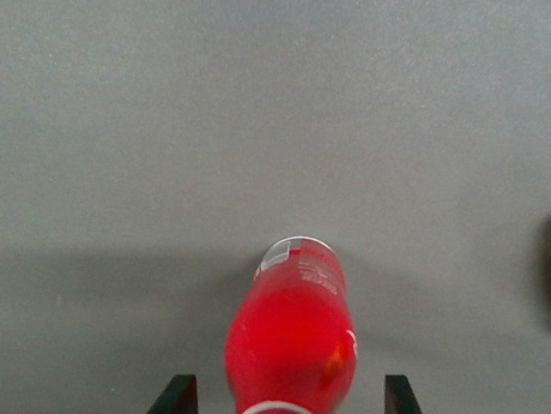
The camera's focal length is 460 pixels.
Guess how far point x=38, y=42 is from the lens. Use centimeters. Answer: About 28 centimetres
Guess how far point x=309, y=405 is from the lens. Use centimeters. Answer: About 12 centimetres
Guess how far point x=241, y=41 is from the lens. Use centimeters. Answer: About 27 centimetres
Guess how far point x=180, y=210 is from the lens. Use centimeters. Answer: About 28 centimetres
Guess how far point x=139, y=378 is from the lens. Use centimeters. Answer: About 30 centimetres
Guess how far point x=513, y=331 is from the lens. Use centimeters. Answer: About 28 centimetres
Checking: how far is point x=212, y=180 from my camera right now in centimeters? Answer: About 28 centimetres
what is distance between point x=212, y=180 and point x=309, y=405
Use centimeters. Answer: About 18 centimetres
